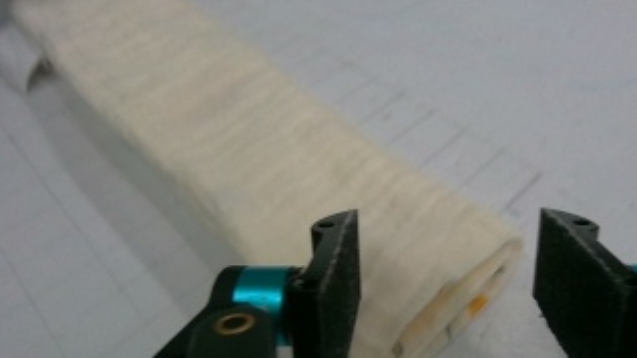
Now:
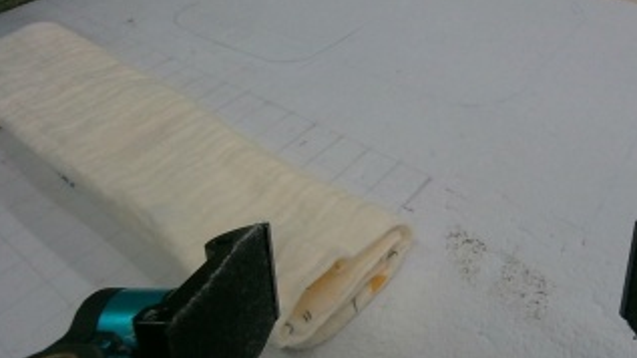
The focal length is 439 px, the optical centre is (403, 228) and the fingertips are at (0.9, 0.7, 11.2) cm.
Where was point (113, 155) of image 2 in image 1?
[176, 120]
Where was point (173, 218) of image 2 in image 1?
[241, 205]
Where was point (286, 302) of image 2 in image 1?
[381, 341]
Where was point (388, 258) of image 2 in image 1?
[494, 276]
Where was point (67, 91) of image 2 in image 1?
[131, 39]
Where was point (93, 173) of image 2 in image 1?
[153, 140]
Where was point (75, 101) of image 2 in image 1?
[139, 52]
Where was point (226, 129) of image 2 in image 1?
[302, 95]
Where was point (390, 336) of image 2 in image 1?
out of view
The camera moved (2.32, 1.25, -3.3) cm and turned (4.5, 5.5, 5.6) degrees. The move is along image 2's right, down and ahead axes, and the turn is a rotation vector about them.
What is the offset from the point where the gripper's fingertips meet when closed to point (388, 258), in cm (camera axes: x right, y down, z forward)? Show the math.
Same point in image 1: (494, 276)
Lens distortion: small
With the camera's turn undone = (494, 276) rotated by (-4.5, -5.5, -5.6) degrees = (457, 303)
Shift in x = 457 − 388 = 69 px
Pixels from centre = 457 − 403 = 54 px
Depth = (focal length × move right − pixels from centre × move ahead) ÷ shift = (439 × 2.32 − 54 × (-3.3)) ÷ 69 = (1018.48 − (-178.2)) ÷ 69 = 1196.68 ÷ 69 = 17.3 cm
Right of the camera = (x − centre x) × depth ÷ focal length = (388 − 403) × 17.3 ÷ 439 = -0.6 cm
Down from the camera = (y − centre y) × depth ÷ focal length = (258 − 228) × 17.3 ÷ 439 = 1.2 cm
Offset = (right, down, depth) − fingertips = (-0.6, 1.2, 17.3) − (0.9, 0.7, 11.2) = (-1.5, 0.5, 6.1) cm
Between the fingers? no
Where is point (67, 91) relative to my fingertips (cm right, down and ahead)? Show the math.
Same point in image 1: (131, 39)
Lens distortion: small
With the camera's turn undone = (131, 39) rotated by (-4.5, -5.5, -5.6) degrees = (61, 97)
Shift in x = 61 − 67 = -6 px, too small to triangulate
Depth by eye ≈ 23.0 cm
Right of the camera ≈ -17.8 cm
Down from the camera ≈ -7.3 cm
Offset = (right, down, depth) − fingertips = (-17.8, -7.3, 23.0) − (0.9, 0.7, 11.2) = (-18.7, -8.0, 11.8) cm
Between the fingers? no
